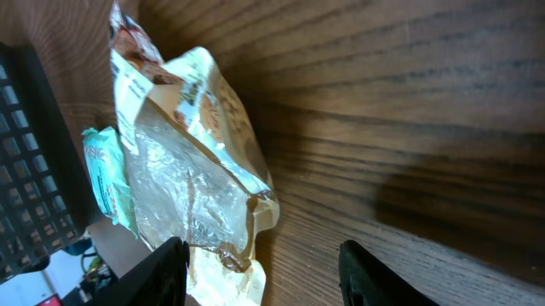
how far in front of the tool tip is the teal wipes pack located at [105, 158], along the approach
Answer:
16.9 cm.
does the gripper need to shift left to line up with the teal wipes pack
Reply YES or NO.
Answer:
YES.
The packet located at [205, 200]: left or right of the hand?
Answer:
Left.
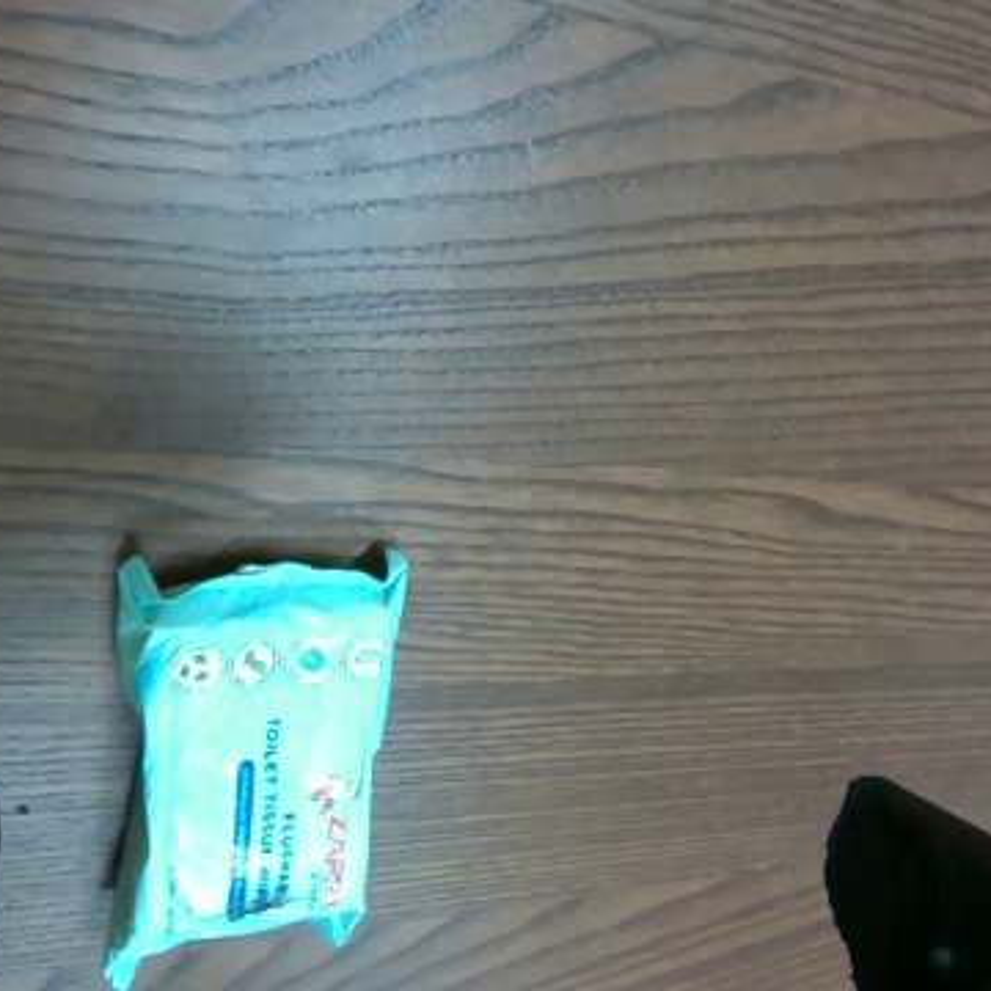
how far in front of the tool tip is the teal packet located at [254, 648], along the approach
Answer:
12.0 cm.
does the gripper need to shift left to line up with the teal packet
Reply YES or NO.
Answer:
YES.
